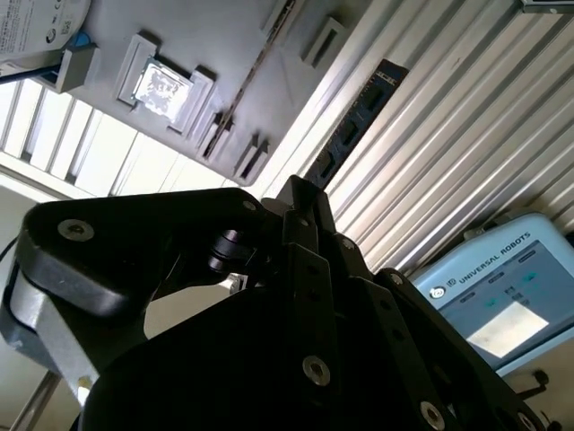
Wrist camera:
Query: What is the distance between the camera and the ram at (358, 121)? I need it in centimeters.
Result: The camera is 14.2 cm from the ram at (358, 121).
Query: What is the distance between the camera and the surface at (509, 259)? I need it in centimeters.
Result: The camera is 35.0 cm from the surface at (509, 259).
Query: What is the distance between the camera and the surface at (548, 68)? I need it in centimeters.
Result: The camera is 29.5 cm from the surface at (548, 68).
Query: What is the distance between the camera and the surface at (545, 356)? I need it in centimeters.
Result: The camera is 172.7 cm from the surface at (545, 356).
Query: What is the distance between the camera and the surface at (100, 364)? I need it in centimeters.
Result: The camera is 6.3 cm from the surface at (100, 364).
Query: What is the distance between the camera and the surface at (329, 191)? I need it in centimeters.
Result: The camera is 34.4 cm from the surface at (329, 191).
